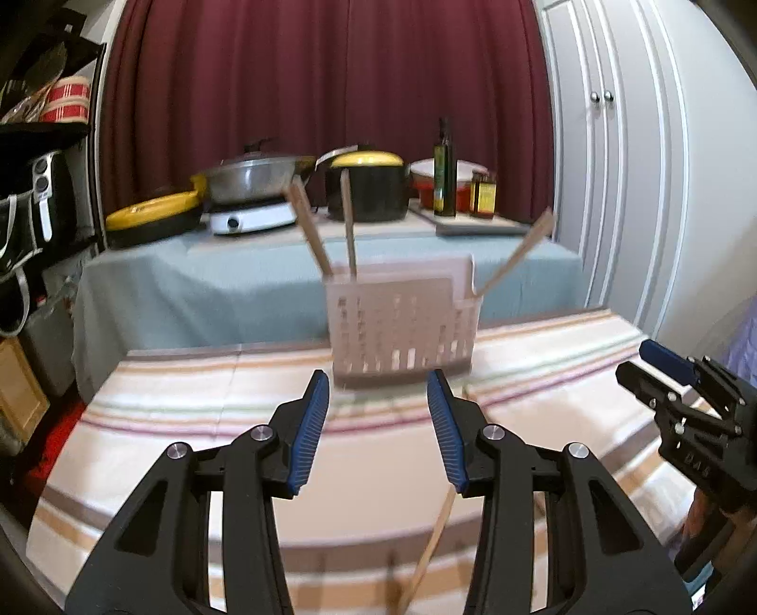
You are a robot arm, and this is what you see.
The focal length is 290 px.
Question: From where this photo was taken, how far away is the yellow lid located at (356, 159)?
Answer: Approx. 62.8 cm

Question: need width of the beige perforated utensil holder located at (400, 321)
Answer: Approx. 18.0 cm

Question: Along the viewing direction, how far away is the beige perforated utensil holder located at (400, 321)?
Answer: Approx. 32.3 cm

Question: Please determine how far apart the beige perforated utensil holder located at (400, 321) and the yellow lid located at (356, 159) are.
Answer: Approx. 48.2 cm

